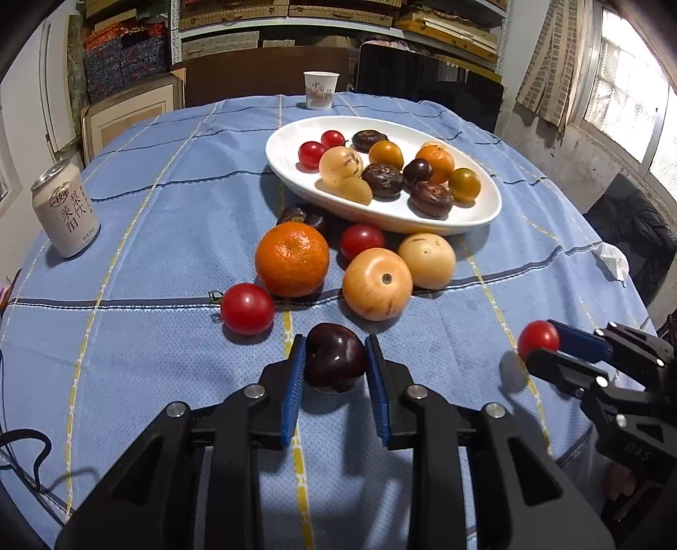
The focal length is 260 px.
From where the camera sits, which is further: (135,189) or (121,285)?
(135,189)

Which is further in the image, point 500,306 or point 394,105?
point 394,105

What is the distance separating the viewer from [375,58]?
7.517ft

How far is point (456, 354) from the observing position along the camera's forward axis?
0.148 meters

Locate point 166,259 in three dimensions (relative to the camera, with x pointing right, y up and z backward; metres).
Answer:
(-0.132, 0.015, -0.174)

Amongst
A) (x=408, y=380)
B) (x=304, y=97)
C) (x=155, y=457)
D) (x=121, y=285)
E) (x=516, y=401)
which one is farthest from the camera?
(x=304, y=97)

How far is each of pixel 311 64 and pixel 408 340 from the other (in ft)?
4.463

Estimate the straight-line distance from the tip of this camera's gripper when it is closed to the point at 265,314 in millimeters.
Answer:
40

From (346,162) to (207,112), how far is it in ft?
1.511

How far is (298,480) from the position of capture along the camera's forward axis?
96 millimetres

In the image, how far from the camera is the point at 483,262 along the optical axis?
0.205 metres

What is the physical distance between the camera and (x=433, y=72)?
1905 millimetres

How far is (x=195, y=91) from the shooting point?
87.8 cm

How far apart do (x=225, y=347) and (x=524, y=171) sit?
0.559m

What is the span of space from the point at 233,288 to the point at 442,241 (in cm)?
13.7

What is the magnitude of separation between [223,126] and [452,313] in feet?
1.459

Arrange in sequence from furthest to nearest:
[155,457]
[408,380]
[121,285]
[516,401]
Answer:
[121,285], [516,401], [408,380], [155,457]

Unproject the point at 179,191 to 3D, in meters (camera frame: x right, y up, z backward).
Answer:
(-0.167, 0.094, -0.233)

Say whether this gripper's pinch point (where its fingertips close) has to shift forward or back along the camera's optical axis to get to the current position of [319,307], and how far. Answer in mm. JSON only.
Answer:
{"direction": "forward", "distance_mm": 31}

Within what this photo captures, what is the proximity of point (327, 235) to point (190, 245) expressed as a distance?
0.111m

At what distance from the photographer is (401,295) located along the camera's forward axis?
0.475 ft

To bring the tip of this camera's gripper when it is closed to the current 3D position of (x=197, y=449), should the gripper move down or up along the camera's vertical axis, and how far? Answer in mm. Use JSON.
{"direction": "down", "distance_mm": 19}

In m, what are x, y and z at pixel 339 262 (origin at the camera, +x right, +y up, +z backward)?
(0.004, 0.012, -0.187)

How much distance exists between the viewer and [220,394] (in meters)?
0.120

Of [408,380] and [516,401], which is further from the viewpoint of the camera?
[516,401]

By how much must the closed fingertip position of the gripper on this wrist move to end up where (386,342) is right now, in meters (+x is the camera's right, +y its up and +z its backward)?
(0.031, -0.003, -0.020)

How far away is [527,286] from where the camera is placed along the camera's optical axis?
19.2 centimetres
